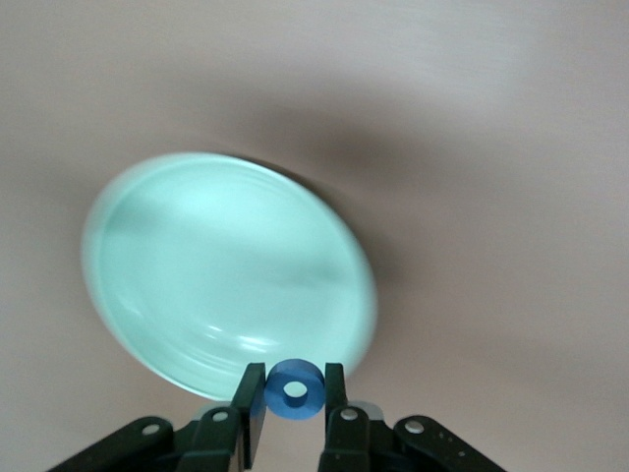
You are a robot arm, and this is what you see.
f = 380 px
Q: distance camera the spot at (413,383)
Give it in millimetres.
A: 303 millimetres.
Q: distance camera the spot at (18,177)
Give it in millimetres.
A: 278 millimetres.
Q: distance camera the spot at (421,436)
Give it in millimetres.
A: 104 millimetres.
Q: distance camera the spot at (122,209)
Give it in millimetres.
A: 256 millimetres.
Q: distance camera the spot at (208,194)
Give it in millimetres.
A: 255 millimetres.
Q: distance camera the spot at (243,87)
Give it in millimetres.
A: 230 millimetres.
